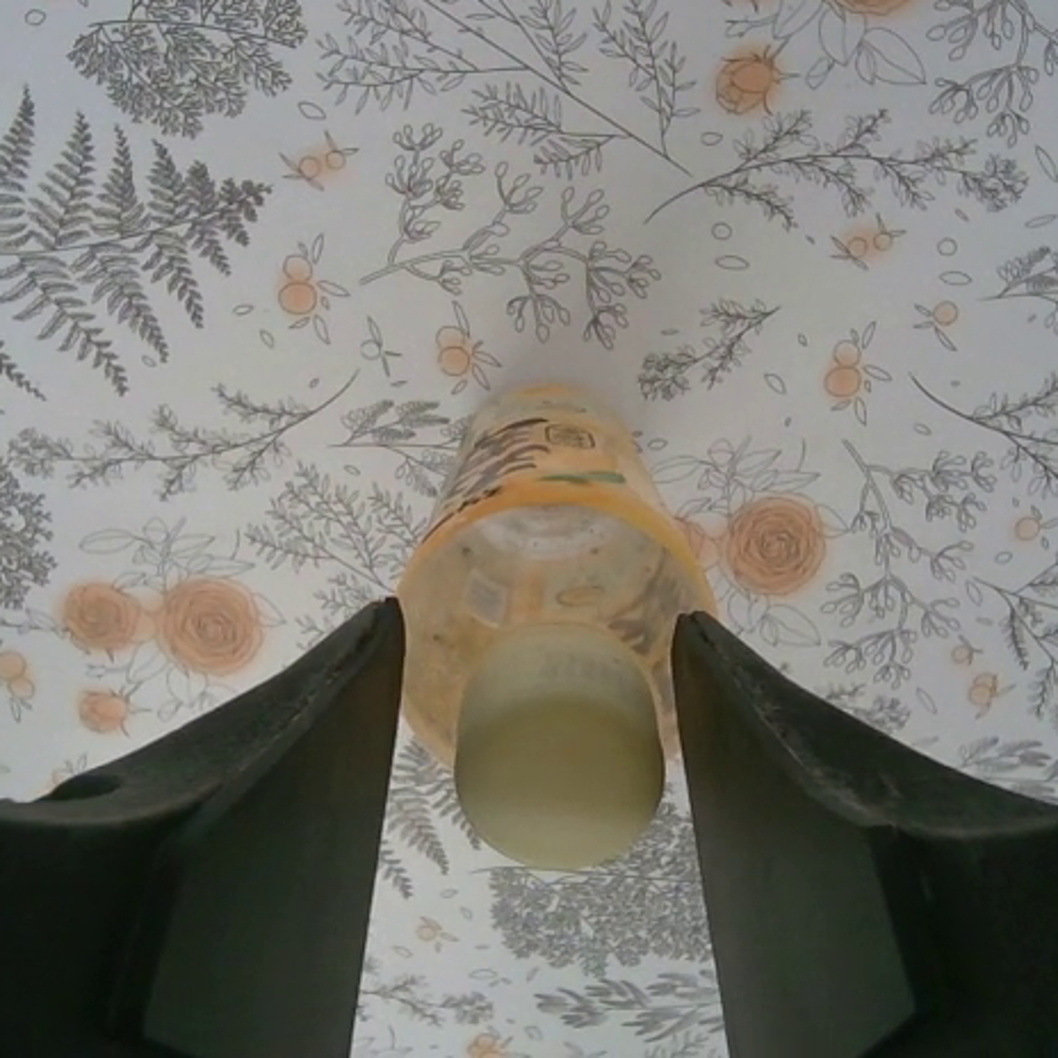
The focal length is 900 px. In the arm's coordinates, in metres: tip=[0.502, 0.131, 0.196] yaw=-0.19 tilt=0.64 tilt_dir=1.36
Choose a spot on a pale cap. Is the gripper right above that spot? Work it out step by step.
Pale cap: at (559, 762)
Spot straight below the gripper: (536, 622)
Gap right in the picture ≈ 0.003 m
Gap up in the picture ≈ -0.010 m
Picture right, in the arm's axes = (cos(yaw), sin(yaw)) = (cos(-0.19), sin(-0.19)) = (0.982, -0.189)
Picture up, in the arm's axes = (-sin(yaw), cos(yaw)) = (0.189, 0.982)
Move = gap right · picture right + gap up · picture up = 0.003 · (0.982, -0.189) + (-0.010) · (0.189, 0.982) = (0.001, -0.010) m
Target = tip + move = (0.502, 0.131) + (0.001, -0.010) = (0.503, 0.121) m
Distance to move = √(0.001² + (-0.010)²) = 0.010 m
Lined up (within 0.02 m)? 0.010 < 0.02, so yes
